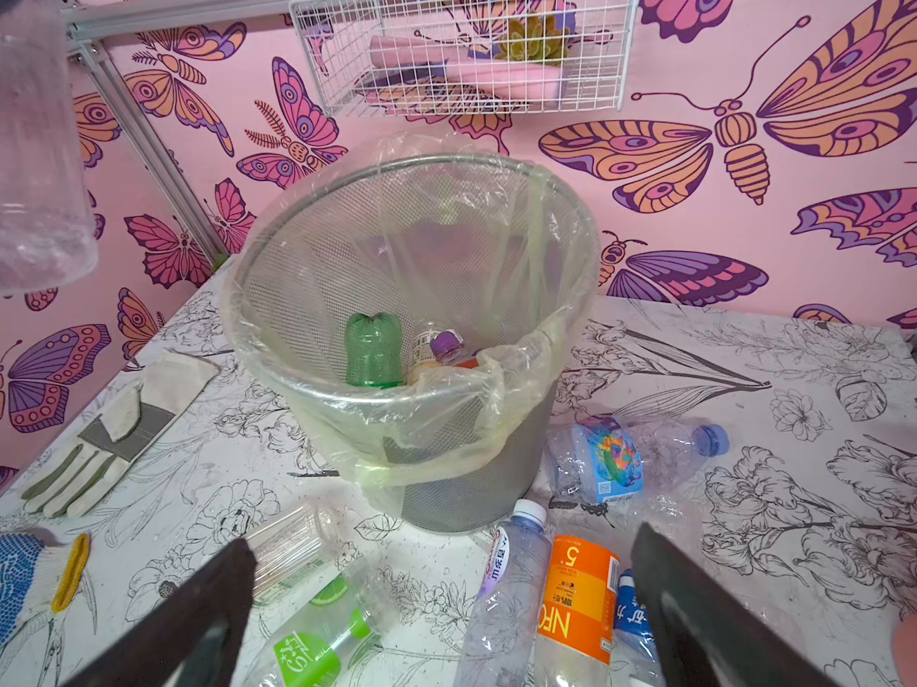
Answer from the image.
Which side would I find the small succulent on relative to my fingers, left or right?
Right, as far as I can tell.

What lateral correction lines the TCP up with the green bottle seen at [374, 335] in millimeters? A rough figure will do.
Roughly 73 mm to the left for the green bottle seen at [374, 335].

Estimate how much forward motion is left before the fingertips draw level with the small succulent. [millimeters] A rough figure will do.
The small succulent: 318 mm.

